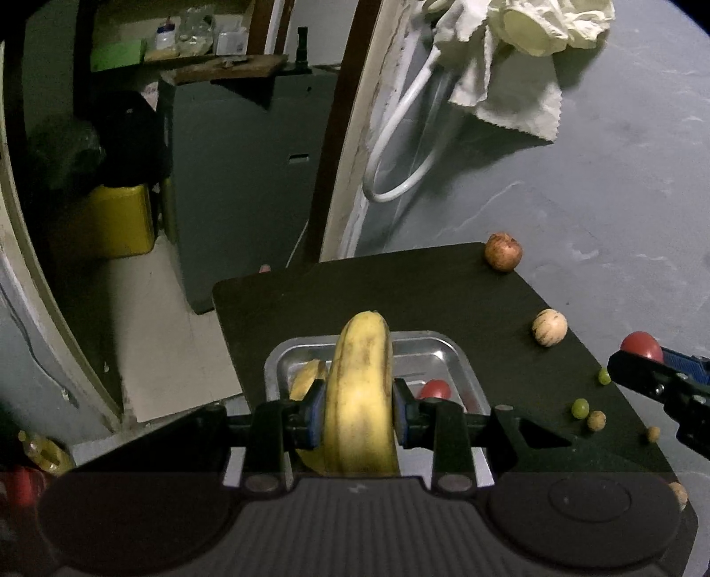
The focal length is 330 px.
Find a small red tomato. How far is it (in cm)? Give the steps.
Location: (437, 387)
Edges: (421, 388), (450, 389)
Size in pixels = sqrt((450 - 421)^2 + (389 - 388)^2) = 29 px
True size: about 2.7 cm
Distance from the camera = focal length * true size / size in pixels = 330 * 2.7 / 29 = 30.7 cm
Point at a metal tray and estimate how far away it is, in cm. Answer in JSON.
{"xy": [425, 355], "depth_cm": 34.4}
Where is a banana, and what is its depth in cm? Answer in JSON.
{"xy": [358, 433], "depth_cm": 12.6}
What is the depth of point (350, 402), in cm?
13.3
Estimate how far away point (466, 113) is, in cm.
52.2
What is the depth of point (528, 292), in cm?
49.5
